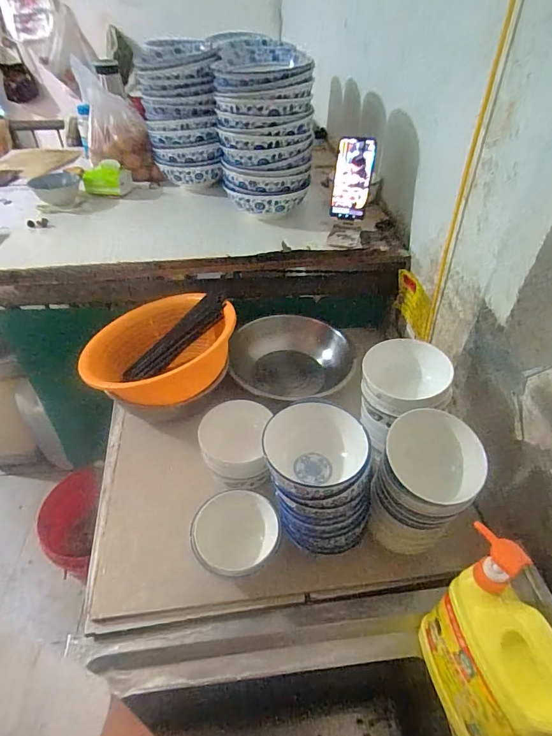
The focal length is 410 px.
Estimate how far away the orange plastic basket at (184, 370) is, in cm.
77.9
